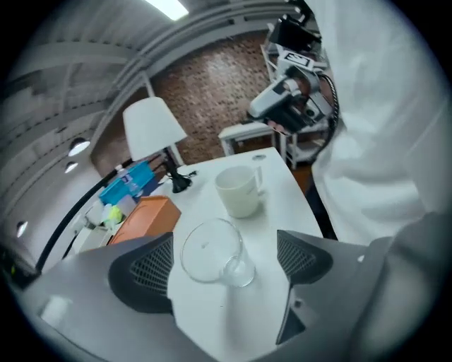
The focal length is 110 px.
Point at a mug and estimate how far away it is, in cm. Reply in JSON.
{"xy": [240, 190], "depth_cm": 19.0}
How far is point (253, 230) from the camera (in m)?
0.211
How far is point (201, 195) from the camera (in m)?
0.367
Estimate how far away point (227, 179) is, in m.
0.261
